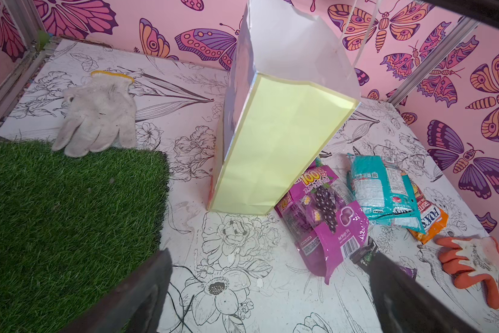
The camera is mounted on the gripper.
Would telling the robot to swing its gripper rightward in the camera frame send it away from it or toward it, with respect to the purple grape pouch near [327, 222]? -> Toward it
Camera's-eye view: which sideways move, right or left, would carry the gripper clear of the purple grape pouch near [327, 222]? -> Left
